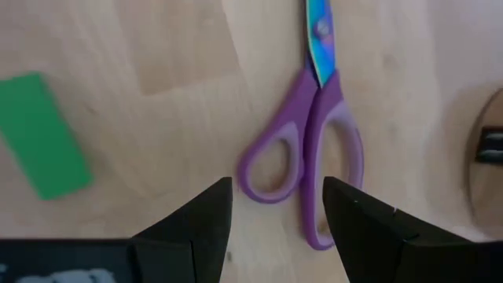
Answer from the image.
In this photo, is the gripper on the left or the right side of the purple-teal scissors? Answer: left
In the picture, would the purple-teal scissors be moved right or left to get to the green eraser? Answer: left
